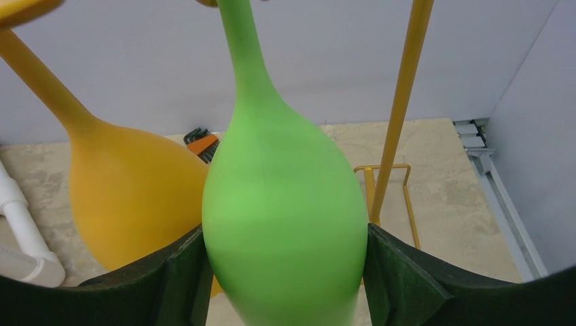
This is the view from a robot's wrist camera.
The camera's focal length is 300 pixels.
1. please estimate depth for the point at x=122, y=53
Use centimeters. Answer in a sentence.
The distance between the lens and the point at x=122, y=53 is 41.9 centimeters.
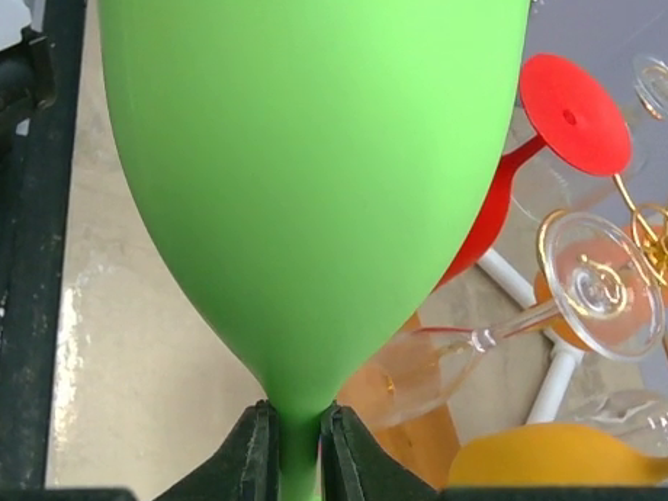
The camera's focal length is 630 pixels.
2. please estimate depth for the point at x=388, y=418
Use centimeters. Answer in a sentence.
The distance between the lens and the point at x=388, y=418 is 40.3 centimeters.
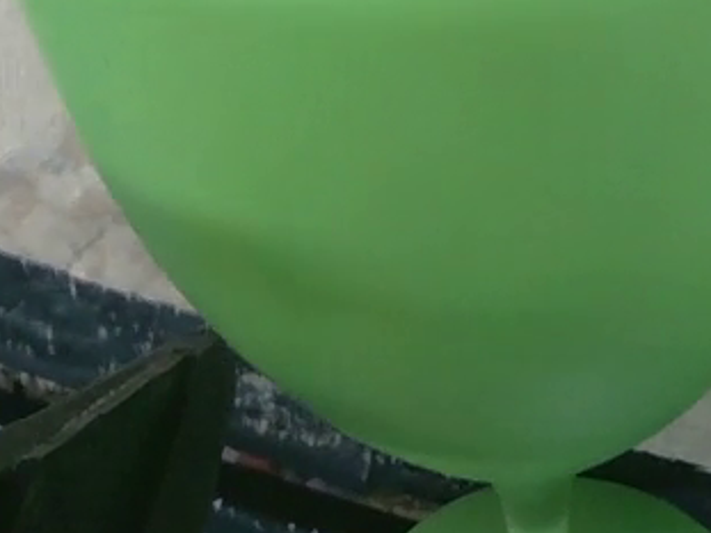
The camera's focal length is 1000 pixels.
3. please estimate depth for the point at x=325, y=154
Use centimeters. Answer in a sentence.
The distance between the lens and the point at x=325, y=154 is 9.1 centimeters.
